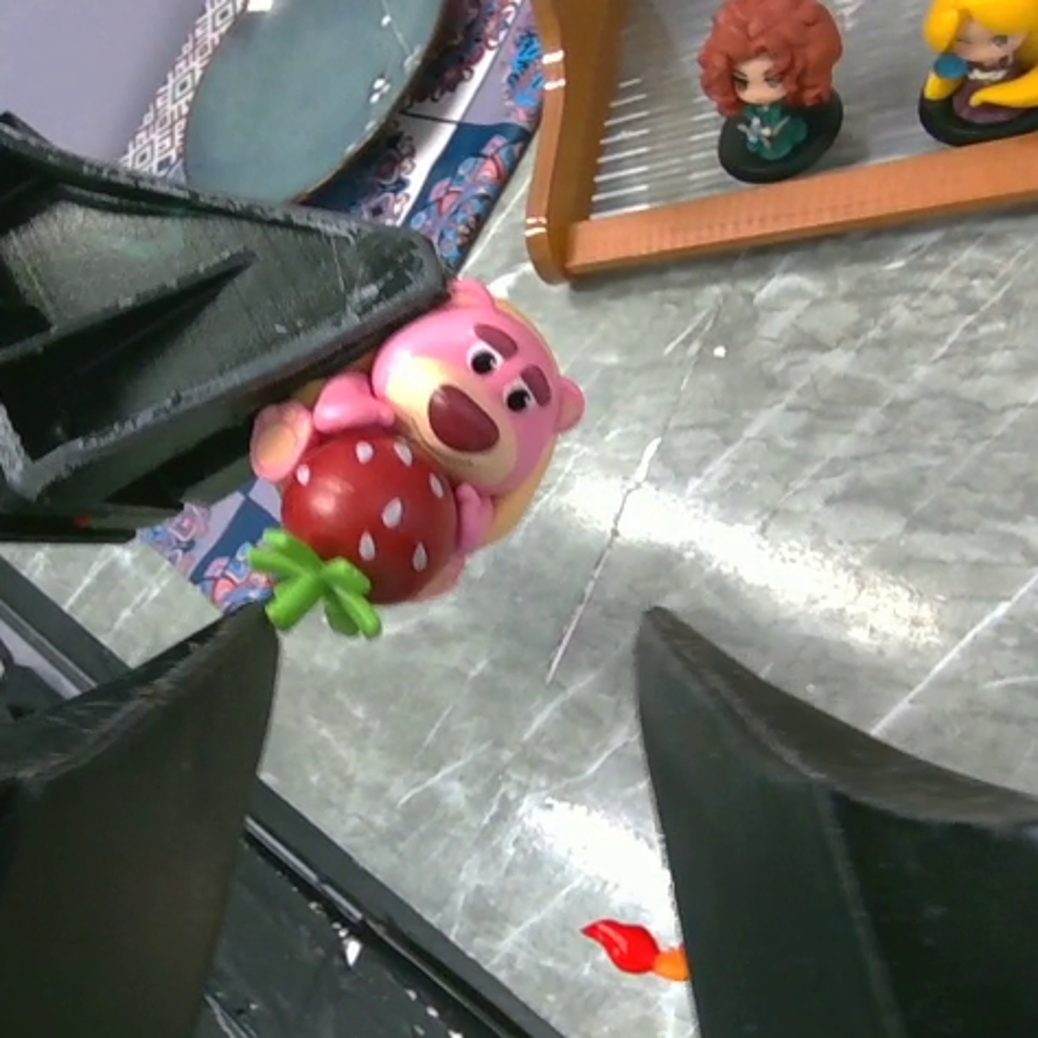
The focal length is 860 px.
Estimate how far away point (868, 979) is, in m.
0.062
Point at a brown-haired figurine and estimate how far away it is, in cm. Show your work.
Pixel: (767, 60)
Endpoints: (706, 91), (835, 91)
Span in the image = 835 - 706 = 129 px
Actual span ≈ 4.5 cm
Distance from the camera = focal length × actual span / span in the image = 860 × 4.5 / 129 = 30.0 cm
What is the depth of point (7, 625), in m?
0.559
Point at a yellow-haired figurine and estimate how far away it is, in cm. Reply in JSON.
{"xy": [1001, 77], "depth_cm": 27.0}
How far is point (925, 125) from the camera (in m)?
0.300
